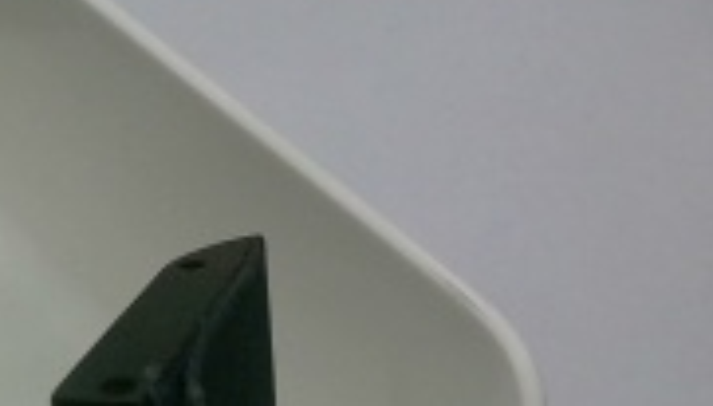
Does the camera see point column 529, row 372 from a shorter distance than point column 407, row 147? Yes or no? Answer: Yes.
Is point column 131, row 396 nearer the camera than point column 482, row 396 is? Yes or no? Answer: Yes.
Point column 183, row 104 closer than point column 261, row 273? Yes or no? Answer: No.
